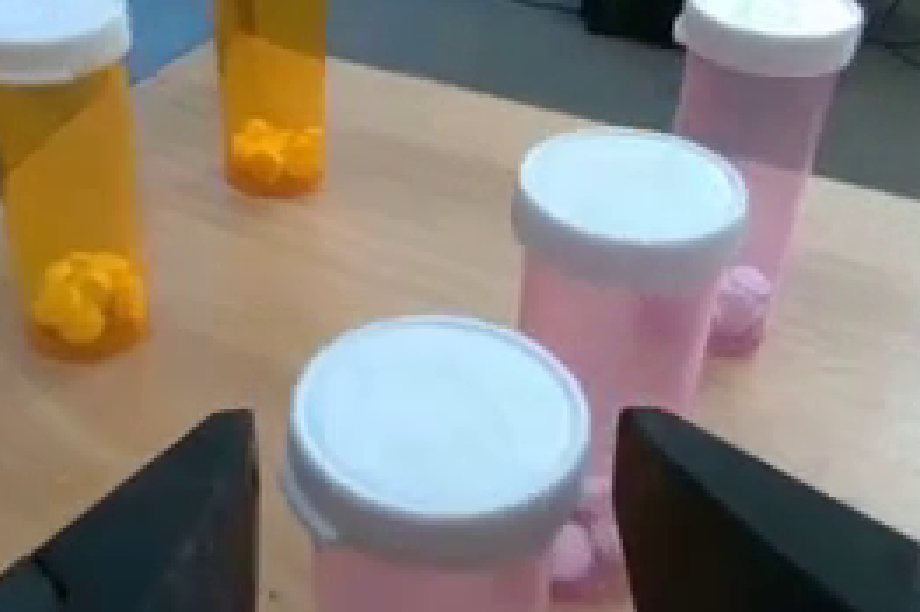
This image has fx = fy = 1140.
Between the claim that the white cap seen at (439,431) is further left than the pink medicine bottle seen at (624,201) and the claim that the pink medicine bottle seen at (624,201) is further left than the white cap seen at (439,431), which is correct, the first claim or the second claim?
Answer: The first claim
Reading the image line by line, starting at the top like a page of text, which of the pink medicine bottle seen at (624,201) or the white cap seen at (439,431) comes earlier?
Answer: The pink medicine bottle
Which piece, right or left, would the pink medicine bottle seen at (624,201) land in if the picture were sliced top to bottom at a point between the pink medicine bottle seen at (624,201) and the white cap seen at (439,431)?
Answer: Right
